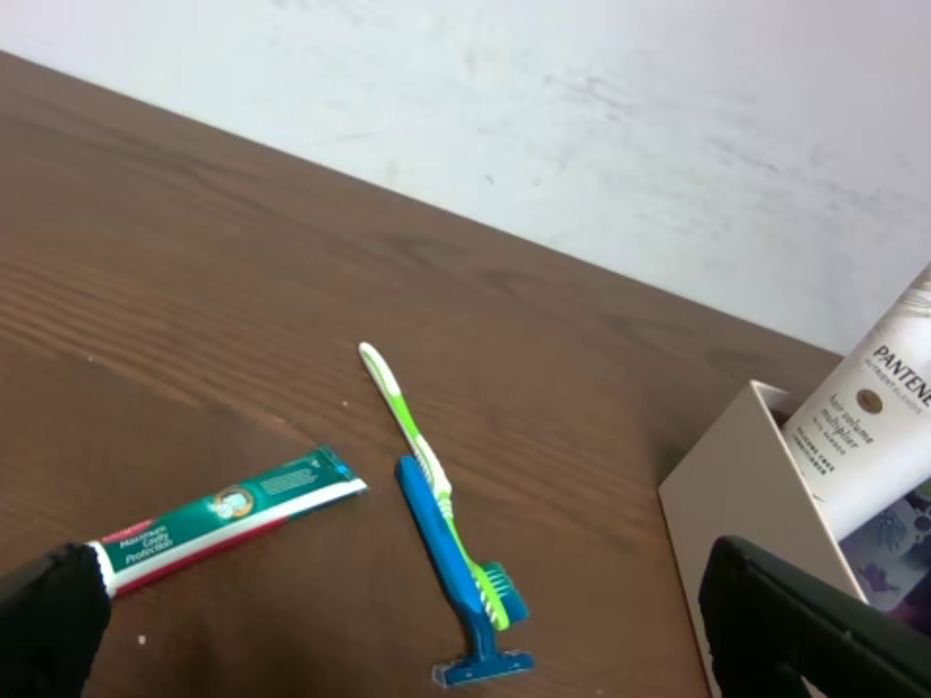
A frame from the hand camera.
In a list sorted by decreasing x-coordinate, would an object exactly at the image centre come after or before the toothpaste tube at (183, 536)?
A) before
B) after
A)
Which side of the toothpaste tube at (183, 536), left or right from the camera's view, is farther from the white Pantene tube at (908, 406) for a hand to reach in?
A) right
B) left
B)
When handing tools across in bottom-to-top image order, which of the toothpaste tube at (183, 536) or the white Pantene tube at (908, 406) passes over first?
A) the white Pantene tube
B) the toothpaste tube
B)
